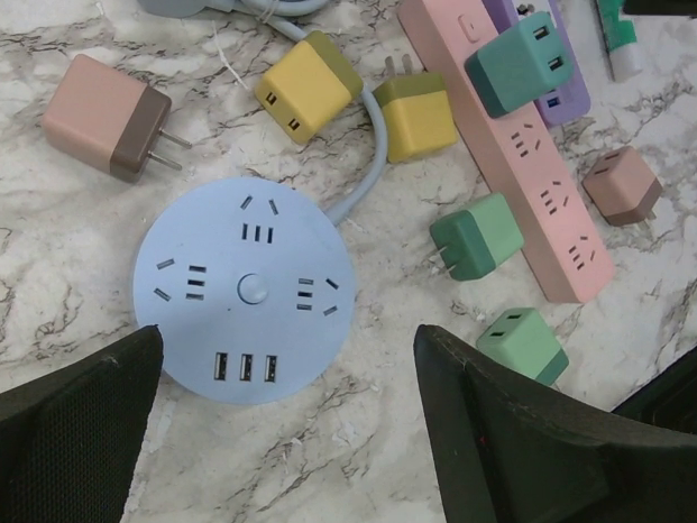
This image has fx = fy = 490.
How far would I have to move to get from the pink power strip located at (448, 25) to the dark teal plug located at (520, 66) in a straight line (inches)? Around 2.2 inches.
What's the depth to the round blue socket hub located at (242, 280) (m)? Its depth is about 0.227 meters.
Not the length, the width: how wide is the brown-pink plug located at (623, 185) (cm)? Close to 4.5 centimeters.
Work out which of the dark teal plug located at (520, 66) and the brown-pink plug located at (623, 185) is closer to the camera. the dark teal plug
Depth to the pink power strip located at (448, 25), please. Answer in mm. Looks like 292 millimeters.
